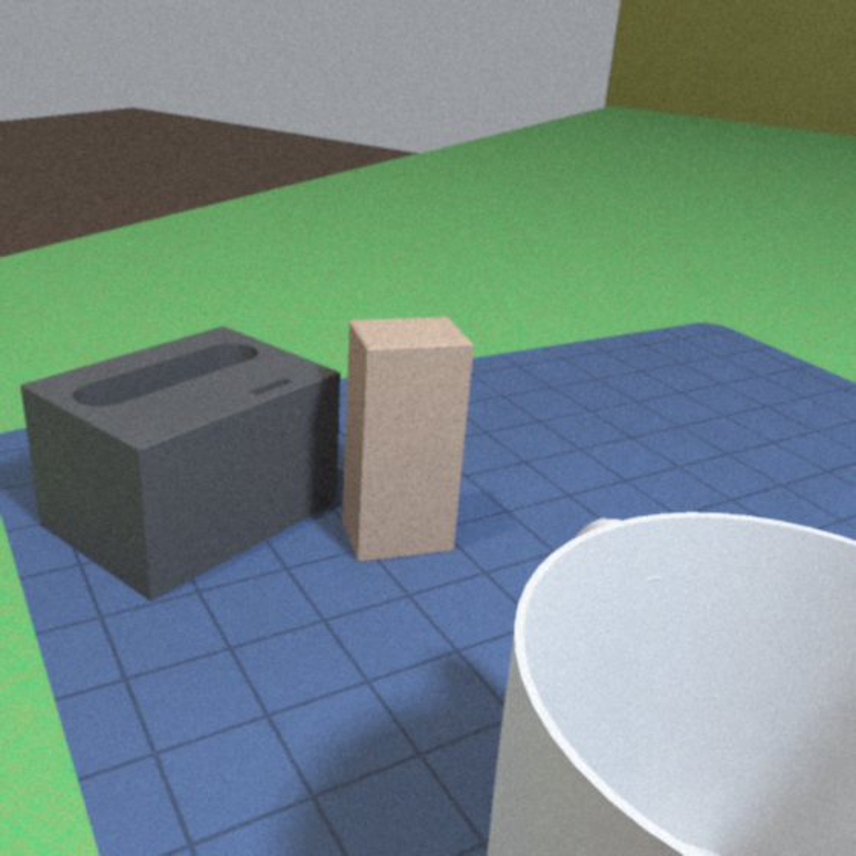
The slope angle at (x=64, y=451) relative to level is 90°.
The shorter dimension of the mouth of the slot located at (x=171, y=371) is 2 cm.
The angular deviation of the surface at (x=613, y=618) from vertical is 1°.
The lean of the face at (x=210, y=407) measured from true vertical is 90°.
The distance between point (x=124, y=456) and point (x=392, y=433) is 9 cm.
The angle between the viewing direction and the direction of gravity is 64°.
